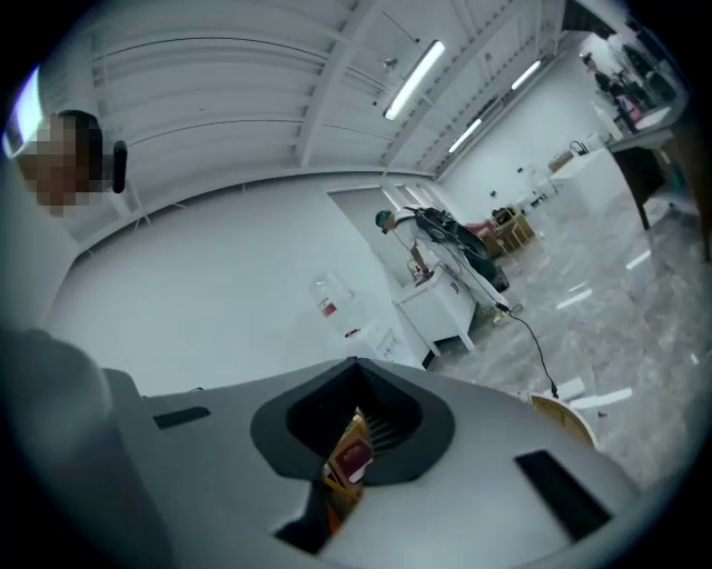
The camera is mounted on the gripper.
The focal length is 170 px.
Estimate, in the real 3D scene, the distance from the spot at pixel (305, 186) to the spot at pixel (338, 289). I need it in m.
Approximately 1.75 m.
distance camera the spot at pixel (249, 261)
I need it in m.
Approximately 1.34 m.
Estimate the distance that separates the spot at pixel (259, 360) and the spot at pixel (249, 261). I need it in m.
Approximately 0.84 m.
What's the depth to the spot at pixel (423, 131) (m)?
Approximately 2.80 m.
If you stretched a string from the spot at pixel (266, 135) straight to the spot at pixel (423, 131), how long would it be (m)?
Approximately 3.23 m.
